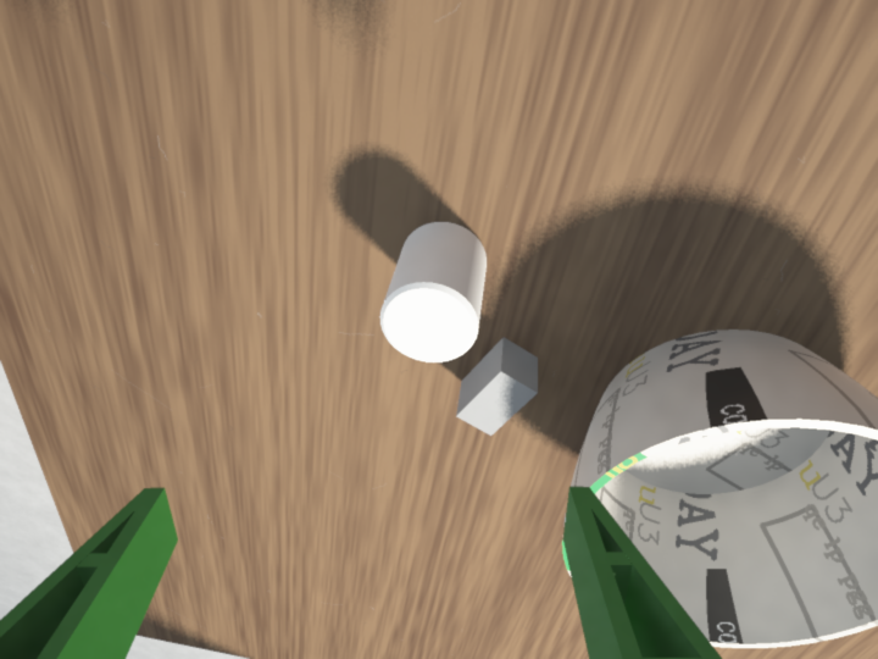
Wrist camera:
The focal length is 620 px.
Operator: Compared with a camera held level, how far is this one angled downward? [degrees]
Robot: 52 deg
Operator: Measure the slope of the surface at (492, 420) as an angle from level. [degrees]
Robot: 0 deg
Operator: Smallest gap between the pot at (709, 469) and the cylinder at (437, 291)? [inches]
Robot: 2 in
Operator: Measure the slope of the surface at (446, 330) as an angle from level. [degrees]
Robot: 0 deg
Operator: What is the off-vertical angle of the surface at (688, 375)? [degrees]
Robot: 15 deg
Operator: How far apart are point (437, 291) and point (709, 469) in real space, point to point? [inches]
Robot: 6 in
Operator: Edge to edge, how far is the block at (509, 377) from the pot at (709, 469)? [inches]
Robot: 1 in
